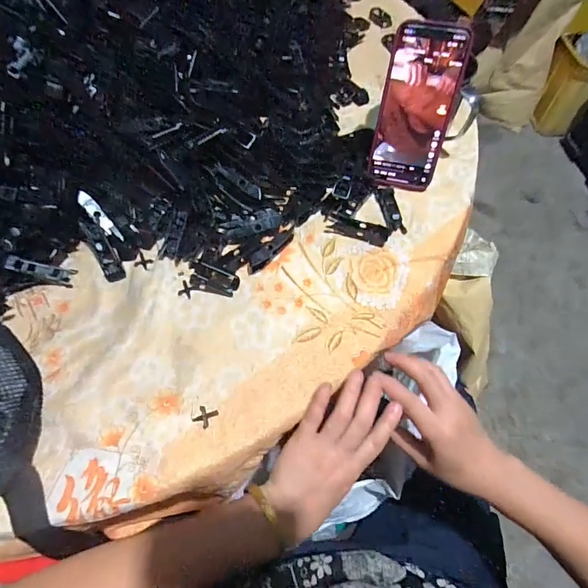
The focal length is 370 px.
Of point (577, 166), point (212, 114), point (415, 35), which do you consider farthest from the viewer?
point (577, 166)

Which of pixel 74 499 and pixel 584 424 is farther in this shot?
pixel 584 424

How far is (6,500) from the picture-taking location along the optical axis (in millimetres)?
278

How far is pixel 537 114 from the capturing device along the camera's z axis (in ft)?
4.49

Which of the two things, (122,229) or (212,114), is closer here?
(122,229)

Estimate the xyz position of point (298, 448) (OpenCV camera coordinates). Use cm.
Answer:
(0.4, 13.3, 31.7)

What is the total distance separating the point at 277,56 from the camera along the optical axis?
518 millimetres

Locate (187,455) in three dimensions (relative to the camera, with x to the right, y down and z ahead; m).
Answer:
(-0.088, 0.135, 0.308)

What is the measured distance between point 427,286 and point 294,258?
14.3cm

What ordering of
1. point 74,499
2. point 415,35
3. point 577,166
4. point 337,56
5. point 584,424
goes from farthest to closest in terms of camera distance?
1. point 577,166
2. point 584,424
3. point 337,56
4. point 415,35
5. point 74,499

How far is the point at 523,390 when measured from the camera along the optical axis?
42.27 inches

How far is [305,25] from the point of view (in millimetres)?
560

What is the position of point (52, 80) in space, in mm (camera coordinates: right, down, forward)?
(-281, -250, 431)

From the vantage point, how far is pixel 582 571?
1.056 feet

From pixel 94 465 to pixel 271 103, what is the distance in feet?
1.47

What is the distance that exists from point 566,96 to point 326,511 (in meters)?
1.57

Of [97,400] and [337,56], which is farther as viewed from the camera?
[337,56]

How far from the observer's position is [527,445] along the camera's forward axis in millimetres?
996

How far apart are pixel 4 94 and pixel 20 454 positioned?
378 millimetres

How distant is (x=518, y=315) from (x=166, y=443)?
106.7cm

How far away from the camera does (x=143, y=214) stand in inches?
15.67

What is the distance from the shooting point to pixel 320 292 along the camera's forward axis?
381 mm

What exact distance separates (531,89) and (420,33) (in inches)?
50.77
